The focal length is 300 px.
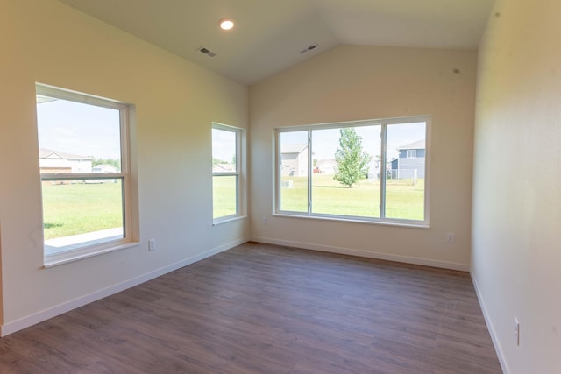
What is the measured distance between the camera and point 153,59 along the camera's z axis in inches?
140

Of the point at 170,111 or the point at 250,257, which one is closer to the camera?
the point at 170,111

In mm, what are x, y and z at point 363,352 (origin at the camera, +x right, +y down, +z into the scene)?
(602, 1204, 2174)

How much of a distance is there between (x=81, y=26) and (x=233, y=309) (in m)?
3.04

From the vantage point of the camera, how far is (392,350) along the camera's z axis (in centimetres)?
219

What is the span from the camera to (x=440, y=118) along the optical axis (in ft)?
12.9

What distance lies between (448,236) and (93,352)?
4.07 meters

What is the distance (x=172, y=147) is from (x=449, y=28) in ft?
11.5

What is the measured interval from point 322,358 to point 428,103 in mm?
3432

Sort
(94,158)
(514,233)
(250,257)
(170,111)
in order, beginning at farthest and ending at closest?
(250,257) → (170,111) → (94,158) → (514,233)

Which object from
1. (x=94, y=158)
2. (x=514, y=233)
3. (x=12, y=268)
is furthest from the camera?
(x=94, y=158)

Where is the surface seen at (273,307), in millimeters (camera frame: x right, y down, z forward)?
(-63, 1160, 2867)

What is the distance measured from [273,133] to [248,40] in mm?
1688

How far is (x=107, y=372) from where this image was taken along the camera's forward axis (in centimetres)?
196

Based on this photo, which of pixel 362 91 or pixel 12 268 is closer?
pixel 12 268

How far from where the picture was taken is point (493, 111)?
8.54 ft

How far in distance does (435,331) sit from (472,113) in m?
2.72

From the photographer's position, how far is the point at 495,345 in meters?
2.20

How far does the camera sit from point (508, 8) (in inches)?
85.0

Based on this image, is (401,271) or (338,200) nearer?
(401,271)

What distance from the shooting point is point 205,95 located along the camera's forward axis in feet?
14.3

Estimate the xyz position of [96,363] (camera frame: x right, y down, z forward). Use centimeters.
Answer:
(-127, 122, 206)

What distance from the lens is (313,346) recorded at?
2248mm
